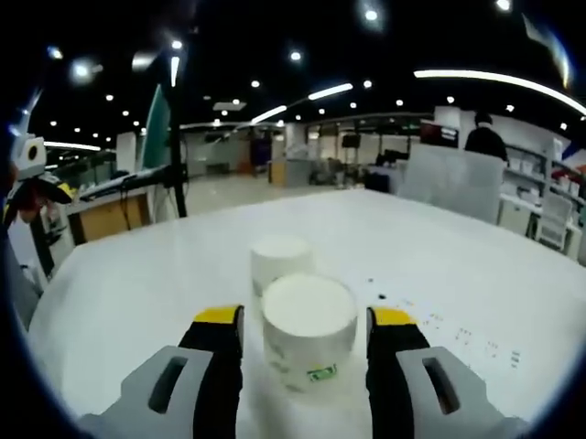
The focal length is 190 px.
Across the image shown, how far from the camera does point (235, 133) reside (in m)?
5.725

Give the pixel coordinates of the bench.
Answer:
[476, 274]

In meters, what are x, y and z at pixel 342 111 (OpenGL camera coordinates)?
(1.234, 3.372, -5.098)

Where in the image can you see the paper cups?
(307,334)

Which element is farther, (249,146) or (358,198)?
(249,146)

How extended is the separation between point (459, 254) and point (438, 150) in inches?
22.52

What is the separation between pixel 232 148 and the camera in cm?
589.3

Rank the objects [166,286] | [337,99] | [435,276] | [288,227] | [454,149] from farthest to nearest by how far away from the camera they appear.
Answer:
[337,99] → [454,149] → [288,227] → [435,276] → [166,286]

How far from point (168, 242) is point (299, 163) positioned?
5303 millimetres

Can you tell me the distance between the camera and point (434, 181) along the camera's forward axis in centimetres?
66.0

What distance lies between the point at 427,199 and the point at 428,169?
0.132 metres

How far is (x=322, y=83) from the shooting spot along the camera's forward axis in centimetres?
370.2

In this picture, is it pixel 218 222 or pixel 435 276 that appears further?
pixel 218 222

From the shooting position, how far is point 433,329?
149 mm

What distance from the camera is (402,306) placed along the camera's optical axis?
0.630 ft

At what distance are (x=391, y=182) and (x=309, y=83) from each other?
297.3cm

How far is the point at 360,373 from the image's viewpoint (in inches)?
4.69

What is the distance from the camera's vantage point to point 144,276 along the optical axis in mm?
225

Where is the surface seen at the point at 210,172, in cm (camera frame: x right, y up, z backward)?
(-307.8, 167.6, -583.9)
